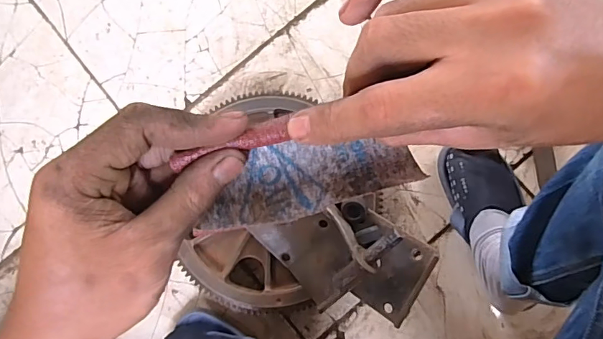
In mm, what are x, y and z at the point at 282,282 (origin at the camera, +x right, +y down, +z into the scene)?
(-27, 162, 650)

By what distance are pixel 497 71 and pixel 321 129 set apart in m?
0.065

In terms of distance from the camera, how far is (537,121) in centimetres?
14.9

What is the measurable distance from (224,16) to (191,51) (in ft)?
0.259

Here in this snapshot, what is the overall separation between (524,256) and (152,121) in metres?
0.443

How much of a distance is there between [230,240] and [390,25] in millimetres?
540

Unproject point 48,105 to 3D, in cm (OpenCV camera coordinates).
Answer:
(-41.3, -10.5, 73.9)

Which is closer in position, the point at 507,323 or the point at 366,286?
the point at 366,286

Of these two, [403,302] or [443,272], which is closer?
[403,302]

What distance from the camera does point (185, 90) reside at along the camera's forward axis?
2.412ft

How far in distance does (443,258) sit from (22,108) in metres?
0.714

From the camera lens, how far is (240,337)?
0.643m

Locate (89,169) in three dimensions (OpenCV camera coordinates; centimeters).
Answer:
(-8.1, 0.0, 17.3)

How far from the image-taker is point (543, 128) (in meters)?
0.154

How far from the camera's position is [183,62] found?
742 millimetres

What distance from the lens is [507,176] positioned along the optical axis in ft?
2.140

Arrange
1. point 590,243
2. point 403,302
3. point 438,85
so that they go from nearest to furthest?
1. point 438,85
2. point 590,243
3. point 403,302

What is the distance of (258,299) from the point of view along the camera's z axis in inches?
25.26

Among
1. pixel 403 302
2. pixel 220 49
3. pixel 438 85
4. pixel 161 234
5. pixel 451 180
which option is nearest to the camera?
pixel 438 85

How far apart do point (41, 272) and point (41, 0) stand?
753mm

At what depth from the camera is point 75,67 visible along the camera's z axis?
0.750m

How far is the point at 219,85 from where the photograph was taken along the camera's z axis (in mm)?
733

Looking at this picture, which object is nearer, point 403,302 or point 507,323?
point 403,302
